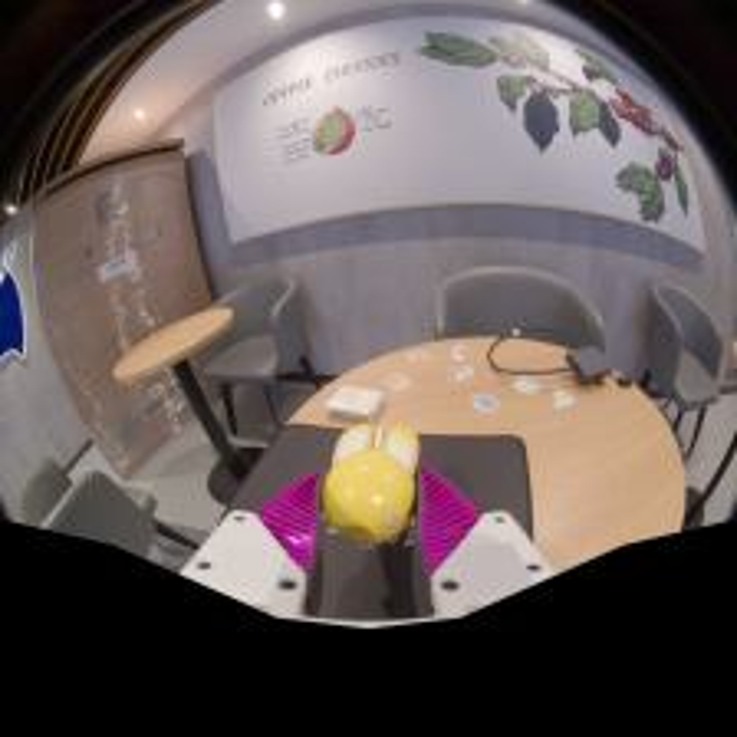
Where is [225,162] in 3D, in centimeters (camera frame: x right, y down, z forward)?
(-86.0, -122.5, 122.1)

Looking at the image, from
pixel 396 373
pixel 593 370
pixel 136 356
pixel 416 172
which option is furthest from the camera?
pixel 416 172

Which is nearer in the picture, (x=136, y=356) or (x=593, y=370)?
(x=593, y=370)

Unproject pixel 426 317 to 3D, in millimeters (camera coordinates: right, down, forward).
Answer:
(300, -262, 1480)

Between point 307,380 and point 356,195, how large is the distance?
4.175ft

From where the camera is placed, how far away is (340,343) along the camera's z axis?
1766mm

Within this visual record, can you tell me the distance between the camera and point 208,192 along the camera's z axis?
4.611 ft

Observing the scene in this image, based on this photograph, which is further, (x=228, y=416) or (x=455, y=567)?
(x=228, y=416)

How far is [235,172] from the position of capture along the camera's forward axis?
4.105ft

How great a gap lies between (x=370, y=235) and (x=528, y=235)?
2.501 feet

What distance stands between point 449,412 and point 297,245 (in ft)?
4.697

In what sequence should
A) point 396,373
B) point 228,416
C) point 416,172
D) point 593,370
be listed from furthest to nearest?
point 228,416, point 416,172, point 396,373, point 593,370

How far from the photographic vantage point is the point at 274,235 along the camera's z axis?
1.475m

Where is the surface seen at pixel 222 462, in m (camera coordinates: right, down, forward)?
(-0.796, 0.514, 1.358)

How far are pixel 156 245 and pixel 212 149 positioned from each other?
2.341 ft

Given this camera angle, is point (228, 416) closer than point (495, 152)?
No

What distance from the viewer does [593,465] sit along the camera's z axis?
0.734ft

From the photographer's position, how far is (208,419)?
1.101 m

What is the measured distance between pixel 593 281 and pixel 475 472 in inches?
53.53

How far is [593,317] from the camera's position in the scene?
73.2cm

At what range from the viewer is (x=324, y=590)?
179 millimetres

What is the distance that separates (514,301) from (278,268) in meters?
1.306

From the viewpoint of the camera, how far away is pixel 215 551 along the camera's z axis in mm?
69
